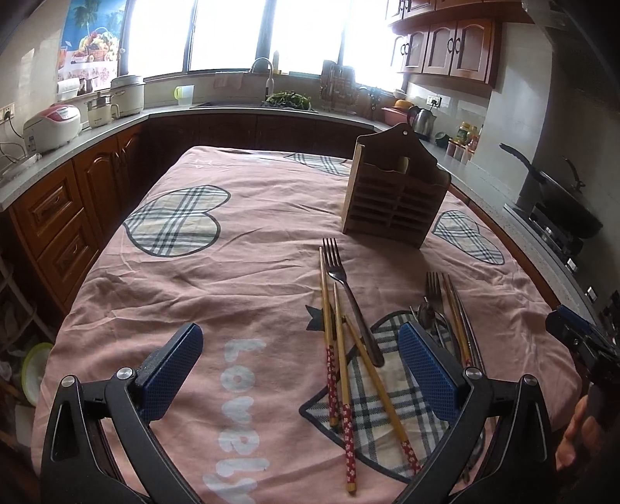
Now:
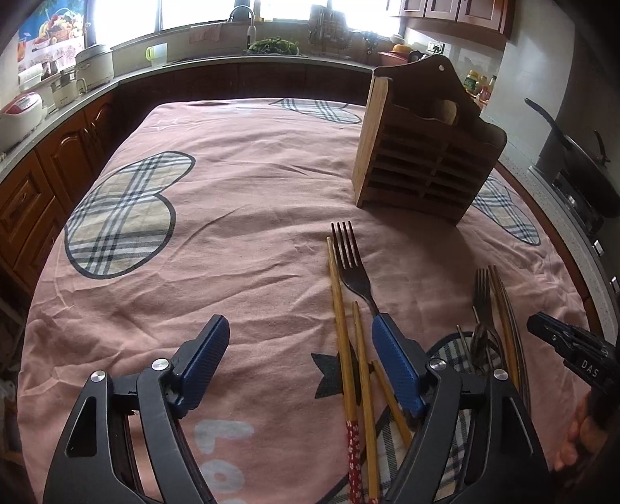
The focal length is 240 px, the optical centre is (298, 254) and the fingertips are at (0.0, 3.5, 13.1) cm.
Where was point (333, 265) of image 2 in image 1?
[322, 263]
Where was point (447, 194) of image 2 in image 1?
[408, 223]
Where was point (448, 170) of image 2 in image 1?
[406, 205]
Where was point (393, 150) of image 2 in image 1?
[366, 193]
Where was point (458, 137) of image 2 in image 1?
[412, 181]
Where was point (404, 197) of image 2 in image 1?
[376, 226]
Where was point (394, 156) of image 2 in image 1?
[366, 197]
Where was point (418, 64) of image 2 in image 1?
[388, 131]
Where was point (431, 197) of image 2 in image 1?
[395, 226]
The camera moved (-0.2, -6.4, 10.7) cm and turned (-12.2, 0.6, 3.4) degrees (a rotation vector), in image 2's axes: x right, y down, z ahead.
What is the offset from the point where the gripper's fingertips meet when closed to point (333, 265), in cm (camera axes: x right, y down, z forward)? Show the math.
Same point in image 1: (322, 263)
Lens distortion: small
Without the rotation = (322, 263) rotated by (12.2, -0.6, -3.4) degrees = (319, 210)
Disparity in y = 210 − 265 = -55 px
Pixels from centre = 210 − 254 = -44 px
Depth = (focal length × move down − pixels from centre × move ahead) ÷ disparity = (240 × (-6.4) − (-44) × 10.7) ÷ (-55) = (-1536 − (-470.8)) ÷ (-55) = -1065.2 ÷ (-55) = 19.4 cm
Right of the camera = (x − centre x) × depth ÷ focal length = (333 − 298) × 19.4 ÷ 240 = 2.8 cm
Down from the camera = (y − centre y) × depth ÷ focal length = (265 − 254) × 19.4 ÷ 240 = 0.9 cm
From the fingertips = (right, down, depth) − fingertips = (2.8, 0.9, 19.4) − (0.0, 3.5, 13.1) = (2.8, -2.6, 6.3) cm
Between the fingers? no
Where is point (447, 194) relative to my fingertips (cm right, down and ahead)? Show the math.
Same point in image 1: (408, 223)
Lens distortion: too large to triangulate
Estimated depth ≈ 22.3 cm
Right of the camera ≈ 16.6 cm
Down from the camera ≈ -6.7 cm
From the fingertips = (right, down, depth) − fingertips = (16.6, -6.7, 22.3) − (0.0, 3.5, 13.1) = (16.6, -10.2, 9.2) cm
Between the fingers? no
